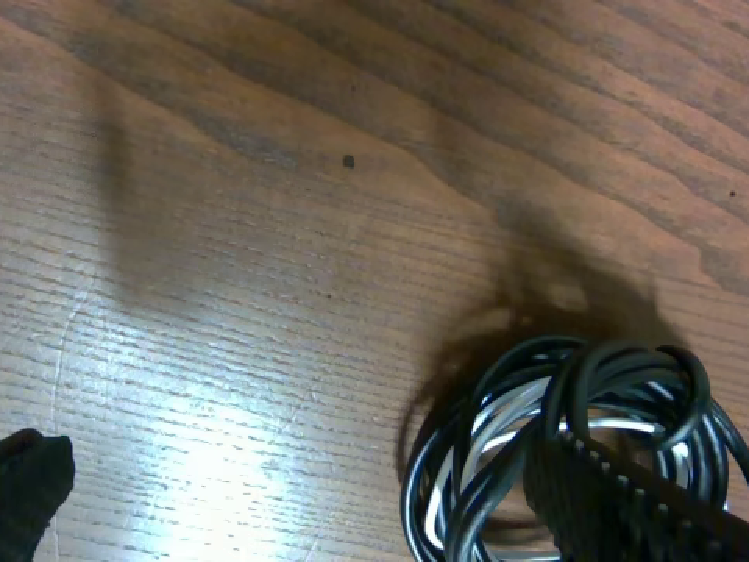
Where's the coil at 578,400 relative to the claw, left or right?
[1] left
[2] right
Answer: [2]
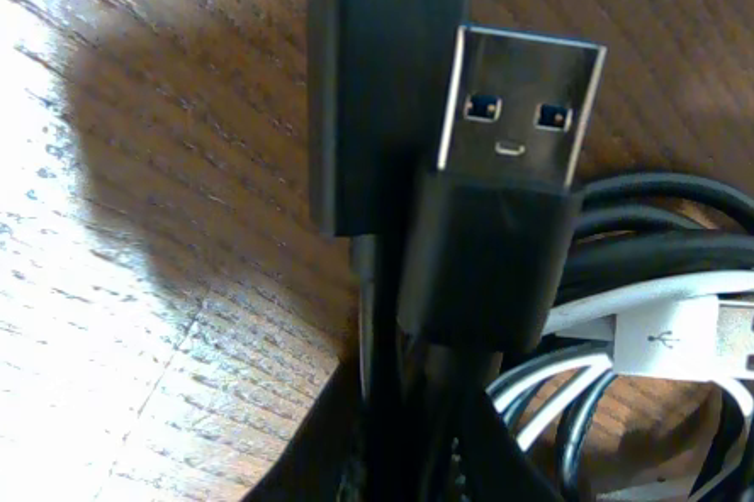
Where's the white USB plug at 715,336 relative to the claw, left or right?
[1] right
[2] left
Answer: [1]
